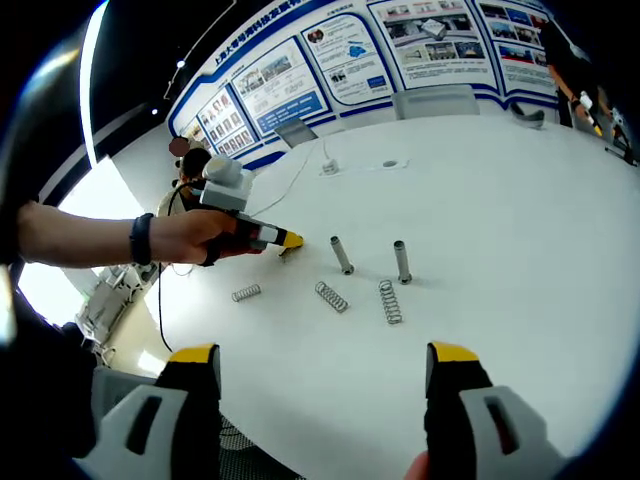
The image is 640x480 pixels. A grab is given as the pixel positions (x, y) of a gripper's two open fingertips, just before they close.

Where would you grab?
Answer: [[246, 306], [248, 283]]

